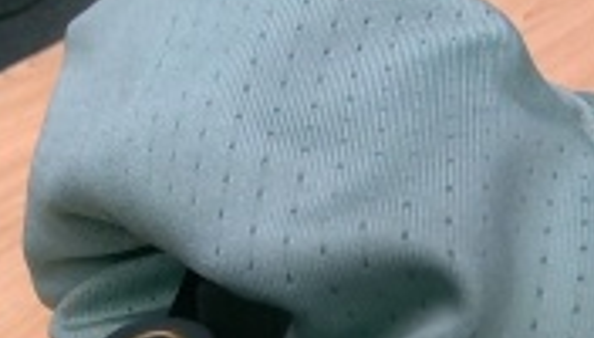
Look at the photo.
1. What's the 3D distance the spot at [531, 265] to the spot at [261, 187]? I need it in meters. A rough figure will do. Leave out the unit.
0.03
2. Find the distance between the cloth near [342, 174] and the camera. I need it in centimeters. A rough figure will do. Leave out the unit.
7
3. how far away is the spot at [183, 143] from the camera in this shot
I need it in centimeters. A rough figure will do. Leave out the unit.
8
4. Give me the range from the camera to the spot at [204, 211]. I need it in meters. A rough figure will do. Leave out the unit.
0.08
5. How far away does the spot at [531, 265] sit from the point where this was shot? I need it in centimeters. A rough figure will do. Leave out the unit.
7
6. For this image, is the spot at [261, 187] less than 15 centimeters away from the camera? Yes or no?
Yes.
